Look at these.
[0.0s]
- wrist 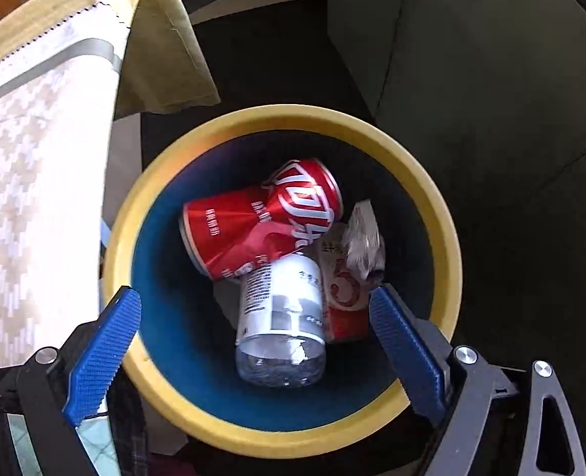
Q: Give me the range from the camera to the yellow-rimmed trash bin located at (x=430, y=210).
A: 0.185 meters
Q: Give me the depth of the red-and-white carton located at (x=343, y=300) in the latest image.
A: 0.262 meters
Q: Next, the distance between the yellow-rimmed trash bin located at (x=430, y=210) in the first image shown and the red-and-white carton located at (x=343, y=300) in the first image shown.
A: 0.112 meters
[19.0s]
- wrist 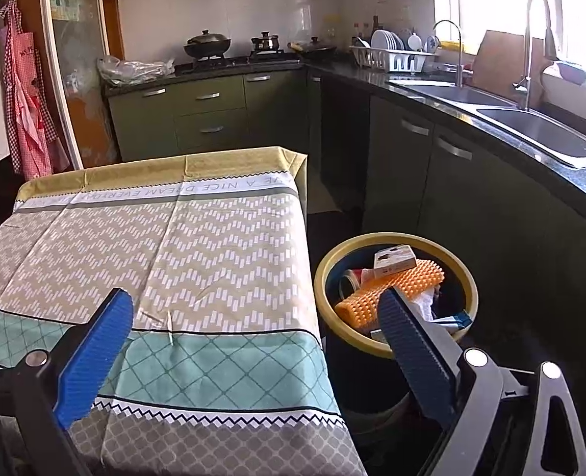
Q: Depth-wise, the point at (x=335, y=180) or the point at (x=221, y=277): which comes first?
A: the point at (x=221, y=277)
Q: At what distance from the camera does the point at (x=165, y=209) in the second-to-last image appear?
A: 0.219 meters
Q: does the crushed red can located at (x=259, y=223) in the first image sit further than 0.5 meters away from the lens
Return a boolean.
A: false
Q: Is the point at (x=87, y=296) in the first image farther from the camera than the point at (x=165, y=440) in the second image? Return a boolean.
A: false
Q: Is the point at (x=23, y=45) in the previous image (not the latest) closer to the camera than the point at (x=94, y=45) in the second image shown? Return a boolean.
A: true
